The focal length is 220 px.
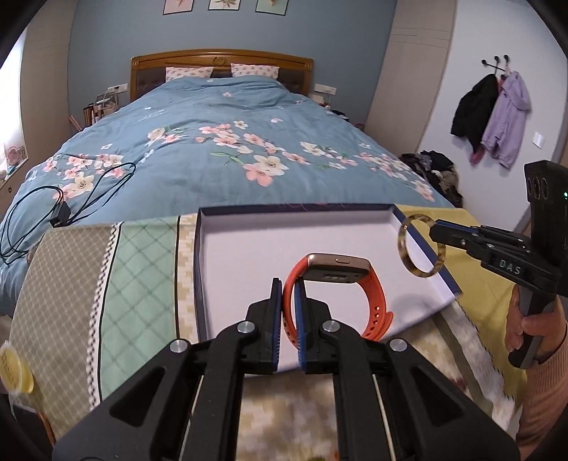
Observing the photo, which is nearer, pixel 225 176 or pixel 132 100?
pixel 225 176

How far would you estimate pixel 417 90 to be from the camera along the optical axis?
1516 millimetres

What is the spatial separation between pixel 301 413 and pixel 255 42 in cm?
239.2

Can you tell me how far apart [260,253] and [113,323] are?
7.13 inches

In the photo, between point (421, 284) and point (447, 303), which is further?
point (421, 284)

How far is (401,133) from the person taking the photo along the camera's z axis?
1867mm

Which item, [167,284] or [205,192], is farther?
[205,192]

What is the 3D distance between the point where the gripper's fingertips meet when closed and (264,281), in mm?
96

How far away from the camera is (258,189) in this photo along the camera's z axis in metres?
0.467

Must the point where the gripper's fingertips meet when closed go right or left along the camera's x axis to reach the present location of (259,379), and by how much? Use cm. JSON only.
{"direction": "left", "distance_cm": 2.2}

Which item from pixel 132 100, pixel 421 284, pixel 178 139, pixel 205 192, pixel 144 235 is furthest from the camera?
pixel 132 100

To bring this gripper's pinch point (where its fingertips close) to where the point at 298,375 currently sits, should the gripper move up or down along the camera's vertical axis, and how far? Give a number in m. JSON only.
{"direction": "down", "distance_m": 0.090}

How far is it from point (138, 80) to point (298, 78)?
62.51 inches

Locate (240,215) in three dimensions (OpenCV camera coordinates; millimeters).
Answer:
(-57, -16, 267)

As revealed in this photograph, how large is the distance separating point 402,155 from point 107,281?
1.996 meters

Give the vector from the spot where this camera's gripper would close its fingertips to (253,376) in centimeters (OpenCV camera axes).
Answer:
(-2.7, 8.7, 1.8)

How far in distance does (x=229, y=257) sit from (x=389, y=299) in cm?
19.2

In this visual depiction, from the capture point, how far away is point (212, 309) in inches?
7.41

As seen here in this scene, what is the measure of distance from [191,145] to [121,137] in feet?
1.621

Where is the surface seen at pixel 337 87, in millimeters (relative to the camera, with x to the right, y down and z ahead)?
(568, -1565, 2018)

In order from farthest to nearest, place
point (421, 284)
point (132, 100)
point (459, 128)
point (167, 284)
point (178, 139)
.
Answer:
point (132, 100), point (459, 128), point (178, 139), point (421, 284), point (167, 284)

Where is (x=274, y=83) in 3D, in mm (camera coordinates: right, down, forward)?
(-100, -1236, 1565)

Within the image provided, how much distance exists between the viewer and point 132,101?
1.462 metres

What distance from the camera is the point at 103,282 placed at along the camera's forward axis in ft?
0.563

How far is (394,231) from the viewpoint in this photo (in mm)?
328

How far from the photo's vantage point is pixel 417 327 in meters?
0.203

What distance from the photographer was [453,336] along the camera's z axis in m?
0.191
